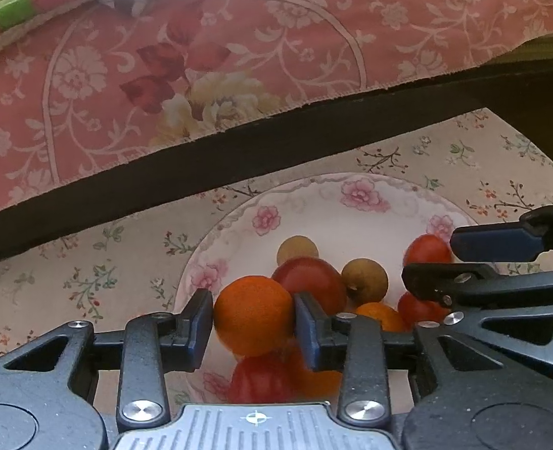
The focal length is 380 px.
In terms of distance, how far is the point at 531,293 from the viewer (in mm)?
97

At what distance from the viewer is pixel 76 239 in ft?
0.929

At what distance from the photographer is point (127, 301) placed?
24.1 cm

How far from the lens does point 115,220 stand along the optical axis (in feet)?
0.956

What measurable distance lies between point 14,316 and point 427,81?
38.6cm

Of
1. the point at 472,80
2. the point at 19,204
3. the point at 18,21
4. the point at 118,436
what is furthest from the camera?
the point at 472,80

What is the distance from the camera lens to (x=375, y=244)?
0.772 ft

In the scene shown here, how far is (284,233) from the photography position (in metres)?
0.246

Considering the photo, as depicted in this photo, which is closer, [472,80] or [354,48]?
[354,48]

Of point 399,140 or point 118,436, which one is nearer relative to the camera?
point 118,436

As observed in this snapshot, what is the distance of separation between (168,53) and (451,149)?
9.50 inches

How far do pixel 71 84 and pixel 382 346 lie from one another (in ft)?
0.844

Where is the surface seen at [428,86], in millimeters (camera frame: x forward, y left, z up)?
(291, -131, 116)

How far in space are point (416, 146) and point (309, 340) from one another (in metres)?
0.247

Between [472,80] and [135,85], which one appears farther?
[472,80]

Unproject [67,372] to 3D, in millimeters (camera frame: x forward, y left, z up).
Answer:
(69, 45, -33)

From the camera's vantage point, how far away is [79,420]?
5.5 cm

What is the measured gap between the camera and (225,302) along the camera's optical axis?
0.140 metres

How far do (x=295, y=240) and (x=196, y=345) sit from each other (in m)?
0.126

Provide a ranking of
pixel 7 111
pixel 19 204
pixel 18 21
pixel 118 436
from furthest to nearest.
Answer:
pixel 19 204
pixel 7 111
pixel 18 21
pixel 118 436

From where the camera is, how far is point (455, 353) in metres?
0.087

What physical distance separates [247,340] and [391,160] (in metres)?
0.220

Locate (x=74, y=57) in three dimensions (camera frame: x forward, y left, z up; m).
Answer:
(0.222, 0.143, 0.118)
